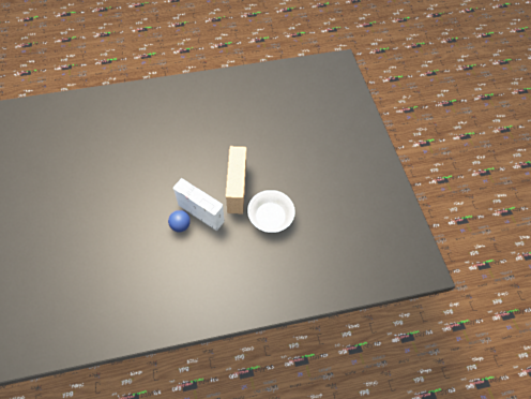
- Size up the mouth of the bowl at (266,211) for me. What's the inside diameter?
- 86 millimetres
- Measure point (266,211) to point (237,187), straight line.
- 89 millimetres
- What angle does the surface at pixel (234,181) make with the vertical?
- 90 deg
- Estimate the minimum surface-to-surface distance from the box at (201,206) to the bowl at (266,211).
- 49 millimetres
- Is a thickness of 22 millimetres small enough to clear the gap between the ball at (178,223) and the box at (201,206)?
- No
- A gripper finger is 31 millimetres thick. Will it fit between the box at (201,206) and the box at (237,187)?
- No
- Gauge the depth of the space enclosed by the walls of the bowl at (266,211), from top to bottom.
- 23 millimetres
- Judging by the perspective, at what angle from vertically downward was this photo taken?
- 28 deg
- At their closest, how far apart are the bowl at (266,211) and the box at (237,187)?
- 11 millimetres
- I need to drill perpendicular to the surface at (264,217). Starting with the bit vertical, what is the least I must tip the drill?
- 0 deg
